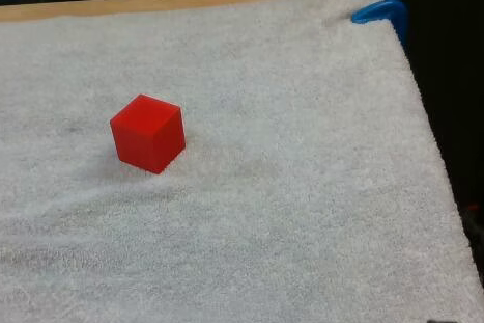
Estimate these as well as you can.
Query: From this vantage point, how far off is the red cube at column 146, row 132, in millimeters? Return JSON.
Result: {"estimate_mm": 465}
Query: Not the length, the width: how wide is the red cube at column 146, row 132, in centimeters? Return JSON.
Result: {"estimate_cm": 6.1}
